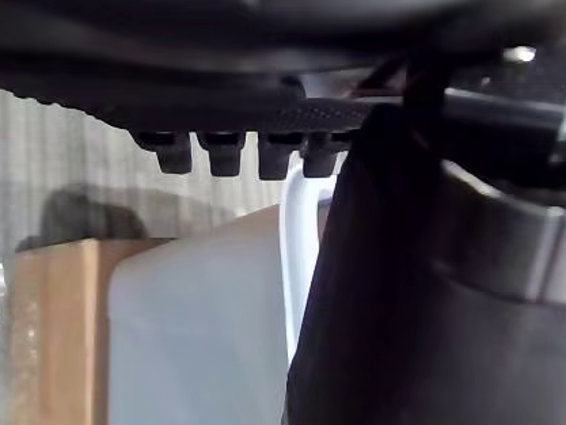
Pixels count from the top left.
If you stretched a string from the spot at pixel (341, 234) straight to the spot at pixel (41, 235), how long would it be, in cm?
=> It comes to 72.4 cm.
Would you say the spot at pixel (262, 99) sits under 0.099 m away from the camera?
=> yes
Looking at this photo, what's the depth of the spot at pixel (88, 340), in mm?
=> The spot at pixel (88, 340) sits about 522 mm away.
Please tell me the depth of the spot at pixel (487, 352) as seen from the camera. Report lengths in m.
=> About 0.049 m.
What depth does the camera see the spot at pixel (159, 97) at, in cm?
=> The camera is 6.3 cm from the spot at pixel (159, 97).
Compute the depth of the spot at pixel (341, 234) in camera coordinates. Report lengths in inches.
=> It's roughly 2.4 in from the lens.
